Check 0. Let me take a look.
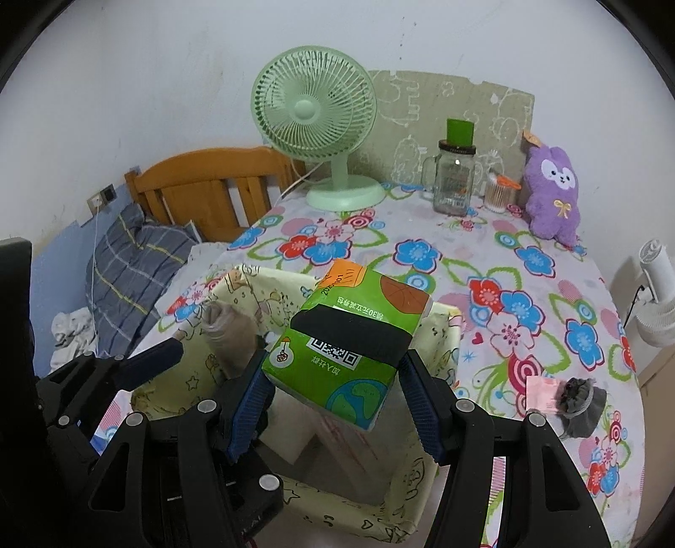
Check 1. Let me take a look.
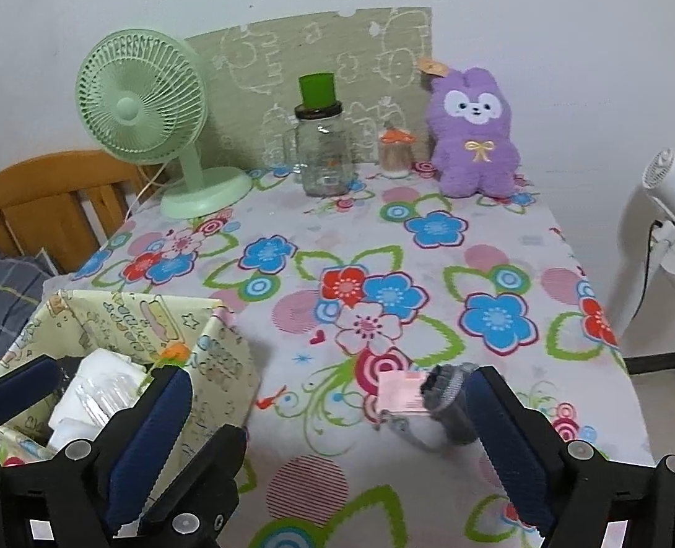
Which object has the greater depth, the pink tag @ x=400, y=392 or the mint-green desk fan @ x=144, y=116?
The mint-green desk fan.

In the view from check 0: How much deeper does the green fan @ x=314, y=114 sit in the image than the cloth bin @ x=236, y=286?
11.4 cm.

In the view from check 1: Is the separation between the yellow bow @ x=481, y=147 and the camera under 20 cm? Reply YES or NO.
NO.

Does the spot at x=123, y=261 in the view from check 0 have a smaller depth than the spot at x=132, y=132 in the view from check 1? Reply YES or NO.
NO.

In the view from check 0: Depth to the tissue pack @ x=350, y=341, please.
10.7 cm.

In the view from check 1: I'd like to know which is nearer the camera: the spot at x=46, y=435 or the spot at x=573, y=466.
The spot at x=573, y=466.

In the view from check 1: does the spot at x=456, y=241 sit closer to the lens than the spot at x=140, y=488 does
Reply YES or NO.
NO.

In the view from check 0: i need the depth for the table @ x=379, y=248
39.1 cm.

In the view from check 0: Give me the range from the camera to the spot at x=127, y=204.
92.4 cm.

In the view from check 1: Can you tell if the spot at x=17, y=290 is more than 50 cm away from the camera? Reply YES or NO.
YES.

